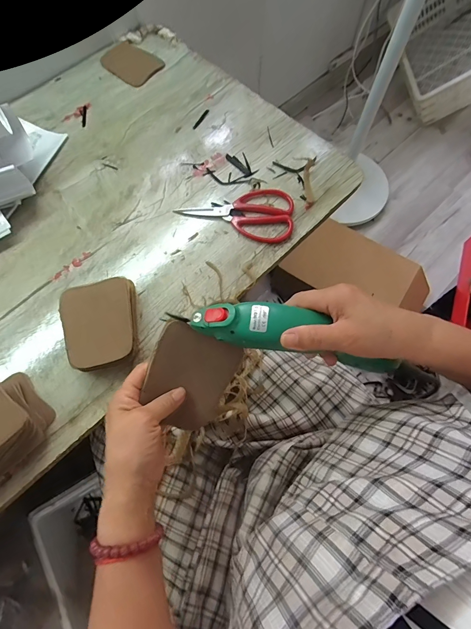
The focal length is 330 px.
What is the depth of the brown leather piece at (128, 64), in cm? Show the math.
Opposite edges: (110, 49), (152, 76)
Physical size ≈ 10.4 cm
Apparent size = √((152 - 110)² + (76 - 49)²) = 50 px
Depth = focal length · physical size / apparent size = 330 · 10.4 / 50 = 68.6 cm
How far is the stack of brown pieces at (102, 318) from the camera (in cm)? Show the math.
Opposite edges: (97, 282), (97, 368)
Physical size ≈ 11.7 cm
Apparent size = 368 - 282 = 86 px
Depth = focal length · physical size / apparent size = 330 · 11.7 / 86 = 44.9 cm
